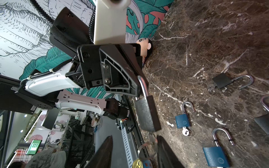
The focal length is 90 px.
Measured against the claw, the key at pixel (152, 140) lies right.
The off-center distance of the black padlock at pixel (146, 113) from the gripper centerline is 1.3cm right.
